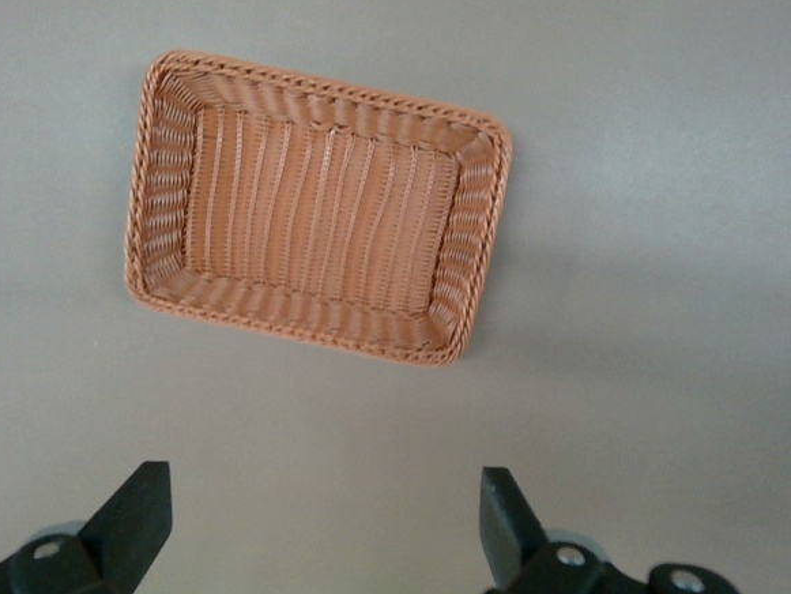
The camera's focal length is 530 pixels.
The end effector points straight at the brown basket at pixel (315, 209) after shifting 3.7 cm left and 11.9 cm up.
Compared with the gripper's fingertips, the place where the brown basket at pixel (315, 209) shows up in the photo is higher.
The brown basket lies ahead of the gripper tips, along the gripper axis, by 40.4 cm.
